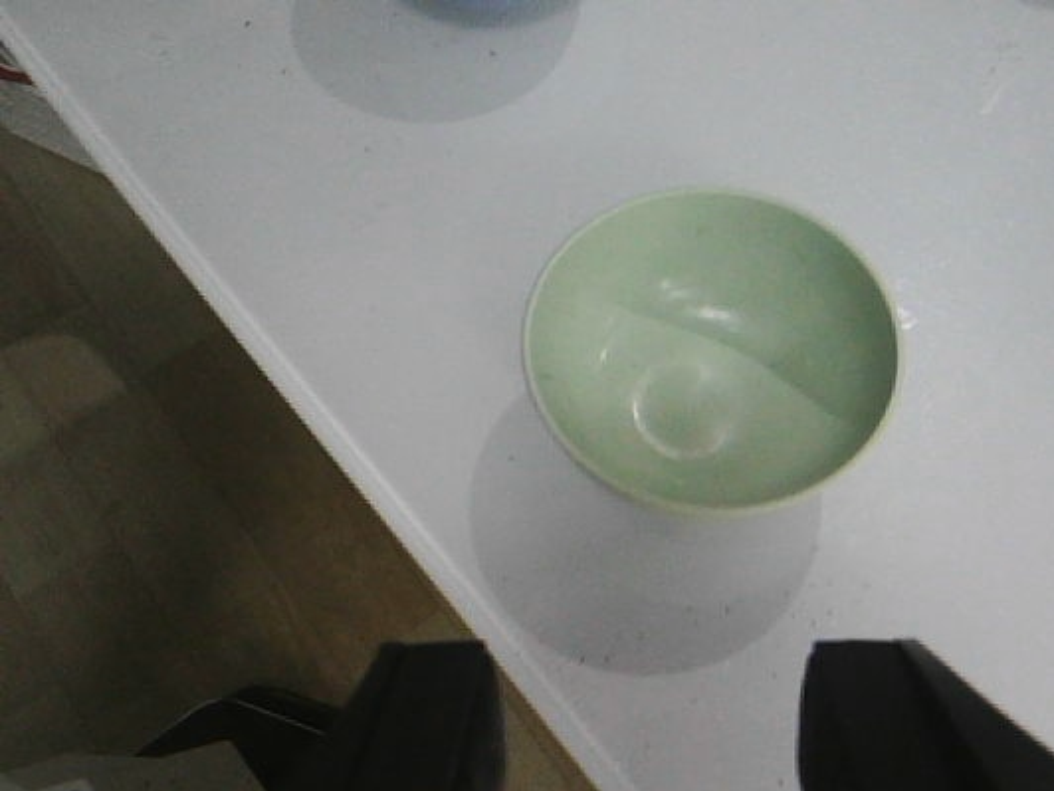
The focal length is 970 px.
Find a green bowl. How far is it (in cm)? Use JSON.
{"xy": [710, 341], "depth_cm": 39.4}
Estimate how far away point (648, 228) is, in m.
0.370
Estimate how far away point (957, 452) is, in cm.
39.7
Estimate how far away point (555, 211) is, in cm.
44.1
